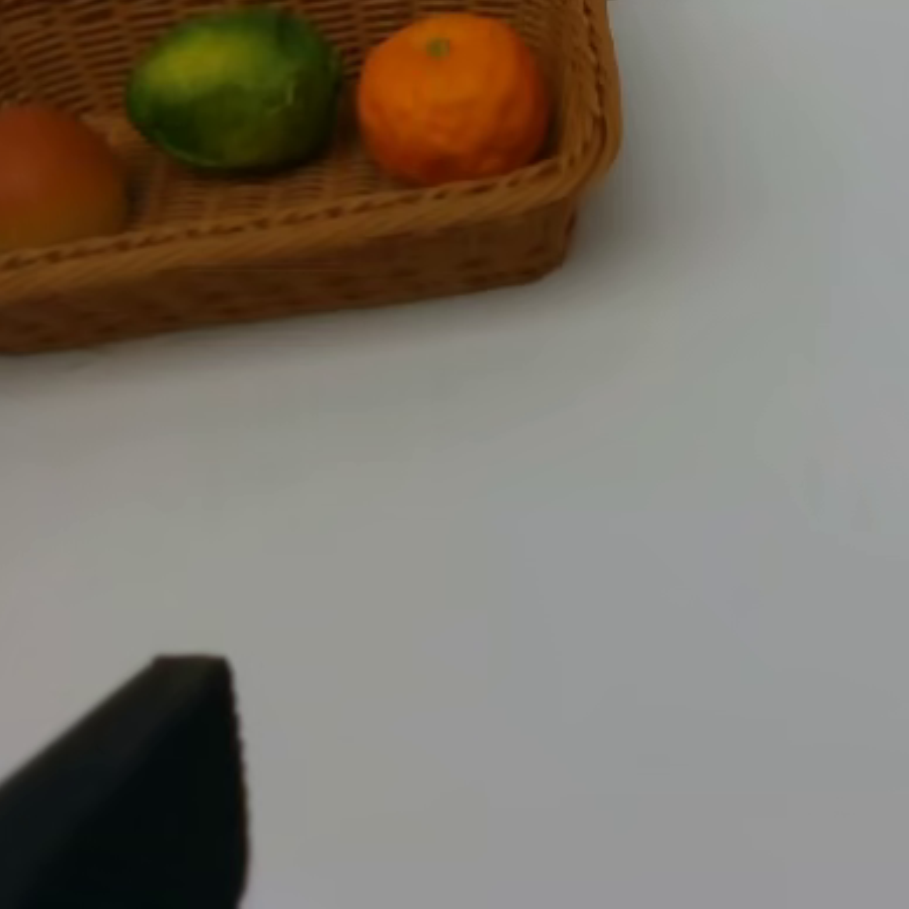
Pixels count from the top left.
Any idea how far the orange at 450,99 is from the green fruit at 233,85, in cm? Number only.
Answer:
8.7
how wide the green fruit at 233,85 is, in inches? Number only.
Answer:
3.3
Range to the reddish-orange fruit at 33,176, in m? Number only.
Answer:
0.540
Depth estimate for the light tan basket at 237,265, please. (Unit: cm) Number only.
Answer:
51.3
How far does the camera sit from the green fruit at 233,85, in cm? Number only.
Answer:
56.4
